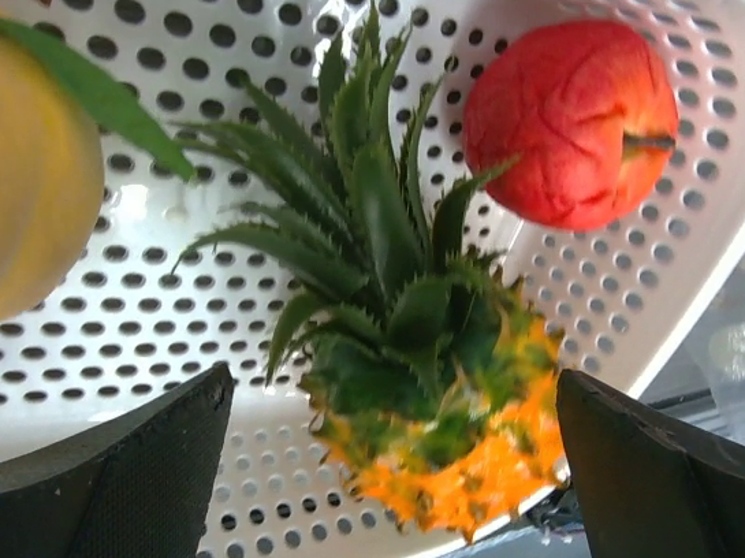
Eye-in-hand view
Work out how far the gripper fingertips are from the pineapple located at 429,382.
The pineapple located at 429,382 is located 0.9 cm from the end effector's fingertips.

